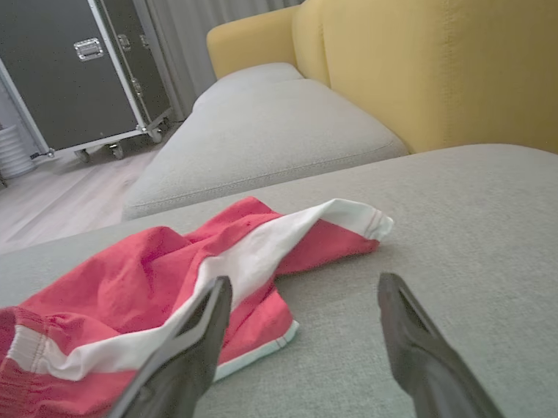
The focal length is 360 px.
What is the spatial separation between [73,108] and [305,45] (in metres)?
1.606

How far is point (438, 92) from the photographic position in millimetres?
607

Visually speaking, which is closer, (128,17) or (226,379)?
(226,379)

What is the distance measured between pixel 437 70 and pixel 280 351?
55.3 centimetres

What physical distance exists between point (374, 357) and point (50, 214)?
83.66 inches

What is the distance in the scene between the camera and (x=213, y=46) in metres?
2.746

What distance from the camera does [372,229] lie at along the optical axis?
0.270 m

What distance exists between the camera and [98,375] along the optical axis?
185mm

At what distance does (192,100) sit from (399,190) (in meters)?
3.539

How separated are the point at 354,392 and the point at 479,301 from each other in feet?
0.332

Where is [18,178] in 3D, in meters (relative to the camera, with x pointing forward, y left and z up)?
(2.985, 2.051, 0.236)

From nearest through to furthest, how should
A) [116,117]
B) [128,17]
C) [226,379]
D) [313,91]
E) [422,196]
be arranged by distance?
1. [226,379]
2. [422,196]
3. [313,91]
4. [116,117]
5. [128,17]

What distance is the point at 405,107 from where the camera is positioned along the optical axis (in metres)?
0.719

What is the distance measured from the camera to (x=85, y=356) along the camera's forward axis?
18.6 centimetres

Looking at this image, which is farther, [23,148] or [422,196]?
[23,148]

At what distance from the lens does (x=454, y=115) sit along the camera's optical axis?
0.602 meters

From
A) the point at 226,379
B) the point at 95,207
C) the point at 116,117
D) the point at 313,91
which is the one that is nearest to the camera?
the point at 226,379

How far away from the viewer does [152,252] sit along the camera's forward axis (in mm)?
257

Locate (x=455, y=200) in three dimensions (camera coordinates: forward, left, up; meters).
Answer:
(0.330, -0.164, 0.008)

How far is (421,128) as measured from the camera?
669 millimetres

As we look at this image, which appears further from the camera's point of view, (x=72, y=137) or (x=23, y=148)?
(x=23, y=148)

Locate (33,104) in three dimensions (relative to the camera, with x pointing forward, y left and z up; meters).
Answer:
(2.527, 1.604, 0.678)

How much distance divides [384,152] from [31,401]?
0.624m
